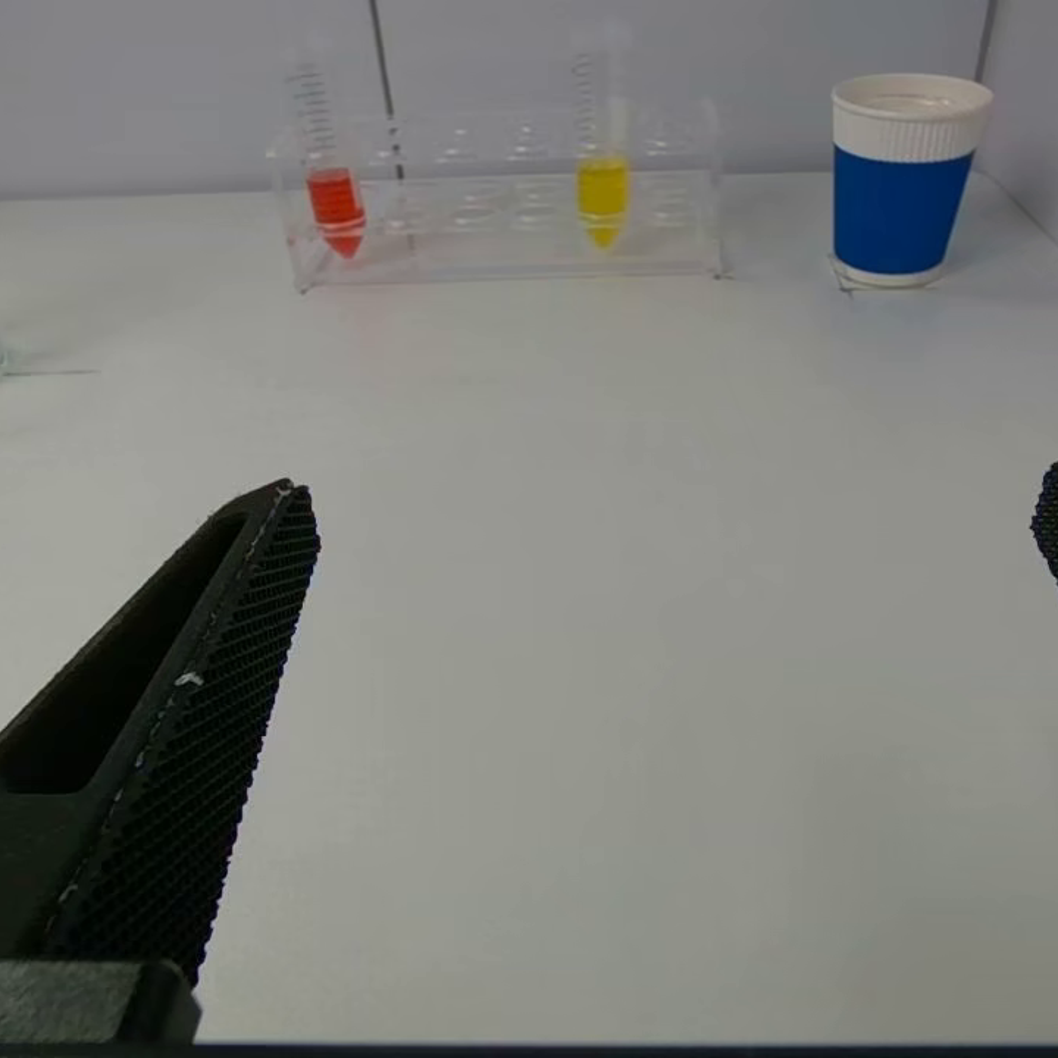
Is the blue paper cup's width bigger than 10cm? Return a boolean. false
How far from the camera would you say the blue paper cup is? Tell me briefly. About 44.3cm from the camera.
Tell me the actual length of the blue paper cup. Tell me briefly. 10.7cm.
